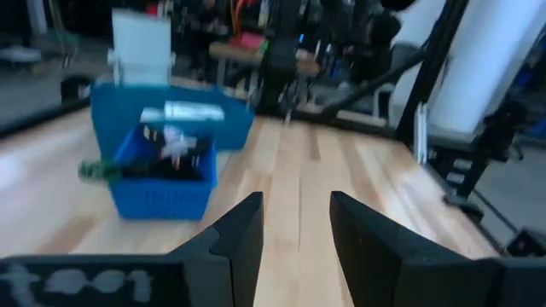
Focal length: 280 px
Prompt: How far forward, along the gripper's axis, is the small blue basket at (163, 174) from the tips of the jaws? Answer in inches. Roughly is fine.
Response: 7 in

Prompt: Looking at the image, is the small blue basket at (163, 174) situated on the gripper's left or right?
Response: left

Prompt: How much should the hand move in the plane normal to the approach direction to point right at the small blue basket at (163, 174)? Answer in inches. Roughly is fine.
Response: left 5 in and down 3 in

